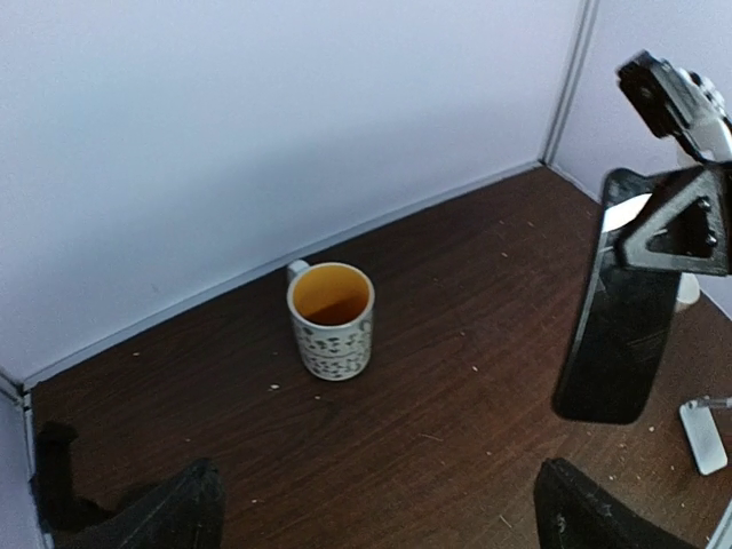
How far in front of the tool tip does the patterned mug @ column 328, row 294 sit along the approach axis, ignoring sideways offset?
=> 33.2cm more.
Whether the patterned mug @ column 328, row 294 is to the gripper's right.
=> No
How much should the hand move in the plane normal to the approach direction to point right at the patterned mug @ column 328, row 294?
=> Move 5.8cm left and 10.3cm down.
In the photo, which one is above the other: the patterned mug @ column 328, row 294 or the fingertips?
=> The patterned mug @ column 328, row 294 appears above the fingertips in the photo.
